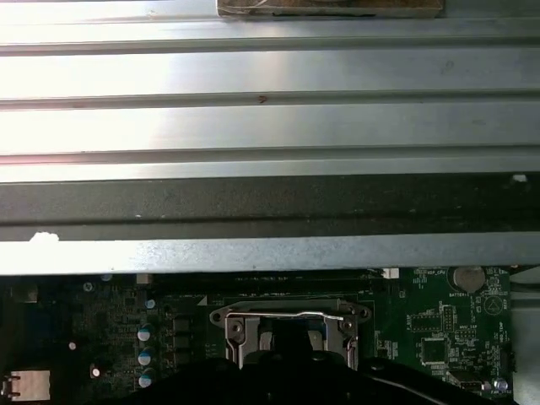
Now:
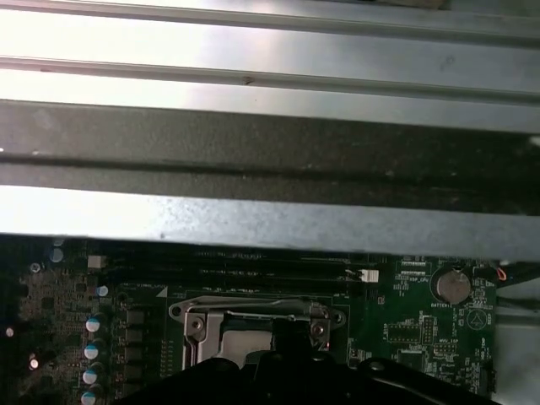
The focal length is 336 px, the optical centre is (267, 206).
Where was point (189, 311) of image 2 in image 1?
[228, 317]
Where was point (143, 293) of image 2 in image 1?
[185, 303]
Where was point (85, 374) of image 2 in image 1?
[140, 379]
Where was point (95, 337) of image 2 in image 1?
[146, 346]
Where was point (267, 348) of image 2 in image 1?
hidden
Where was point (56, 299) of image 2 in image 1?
[108, 313]
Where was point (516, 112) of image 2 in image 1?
[517, 108]
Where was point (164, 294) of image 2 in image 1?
[204, 303]
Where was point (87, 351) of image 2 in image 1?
[140, 358]
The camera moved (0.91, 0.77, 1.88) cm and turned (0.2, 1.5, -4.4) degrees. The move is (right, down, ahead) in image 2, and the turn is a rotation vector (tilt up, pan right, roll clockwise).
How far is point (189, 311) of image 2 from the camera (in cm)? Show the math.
Match in image 1: (228, 317)
Lens distortion: small
With the camera's turn undone = (228, 317) rotated by (-0.2, -1.5, 4.4) degrees = (211, 315)
Parallax in x = 211 - 189 = 22 px
Pixels from centre = 211 - 267 = -56 px
Depth = (focal length * move right - pixels from centre * move ahead) / parallax = (336 * 0.91 - (-56) * 1.88) / 22 = (305.76 - (-105.28)) / 22 = 411.04 / 22 = 18.7 cm
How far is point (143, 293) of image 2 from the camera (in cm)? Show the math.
Match in image 1: (185, 303)
Lens distortion: small
With the camera's turn undone = (185, 303) rotated by (-0.2, -1.5, 4.4) degrees = (168, 298)
Parallax in x = 168 - 143 = 25 px
Pixels from centre = 168 - 267 = -99 px
Depth = (focal length * move right - pixels from centre * move ahead) / parallax = (336 * 0.91 - (-99) * 1.88) / 25 = (305.76 - (-186.12)) / 25 = 491.88 / 25 = 19.7 cm
